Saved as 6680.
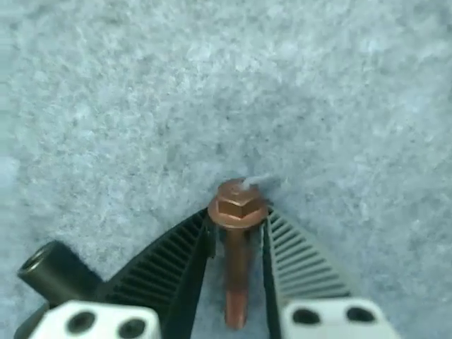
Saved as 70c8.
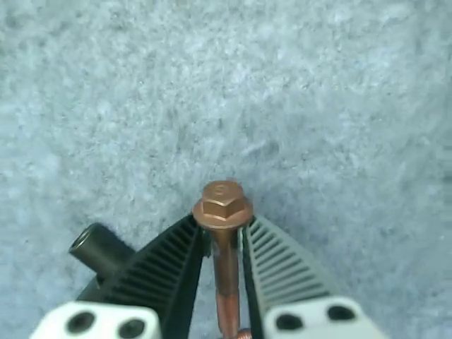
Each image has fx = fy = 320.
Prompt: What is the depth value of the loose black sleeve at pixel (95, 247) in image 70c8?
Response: 0.147m

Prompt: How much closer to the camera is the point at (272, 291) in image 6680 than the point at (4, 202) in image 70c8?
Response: 0.067m

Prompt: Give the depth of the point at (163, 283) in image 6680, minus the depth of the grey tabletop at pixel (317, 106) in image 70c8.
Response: -0.032m

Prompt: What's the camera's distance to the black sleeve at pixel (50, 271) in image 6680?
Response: 0.123m

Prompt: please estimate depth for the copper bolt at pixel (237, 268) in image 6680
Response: 0.117m

